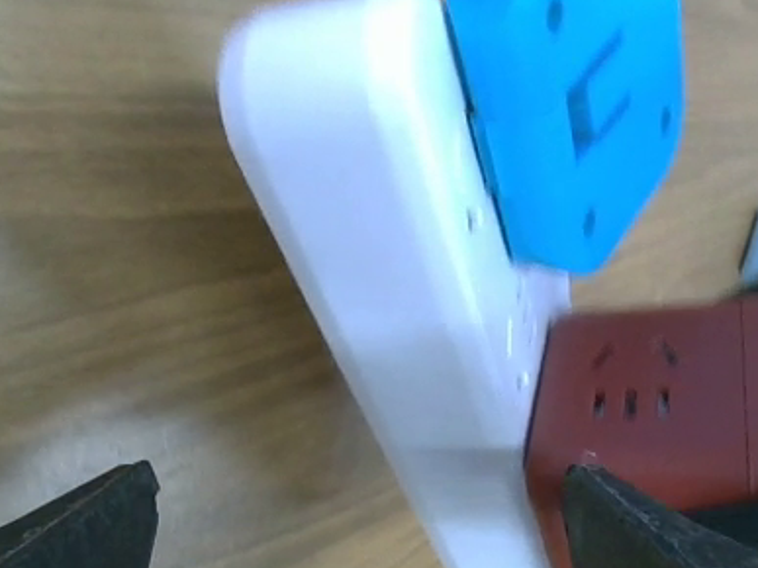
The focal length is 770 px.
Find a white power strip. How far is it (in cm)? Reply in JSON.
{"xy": [341, 102], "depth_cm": 10.7}
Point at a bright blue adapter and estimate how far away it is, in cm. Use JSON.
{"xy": [565, 2], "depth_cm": 11.8}
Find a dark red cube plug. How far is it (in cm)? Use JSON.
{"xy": [700, 404], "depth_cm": 14.7}
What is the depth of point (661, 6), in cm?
14.0
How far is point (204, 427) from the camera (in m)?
0.20
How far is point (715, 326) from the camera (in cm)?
16.1
